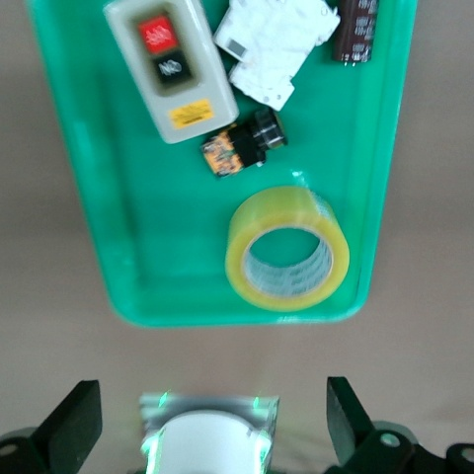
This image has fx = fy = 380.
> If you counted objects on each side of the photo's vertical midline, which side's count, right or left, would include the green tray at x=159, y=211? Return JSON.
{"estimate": "left"}
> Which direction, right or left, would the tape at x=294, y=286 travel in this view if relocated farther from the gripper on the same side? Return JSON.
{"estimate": "right"}
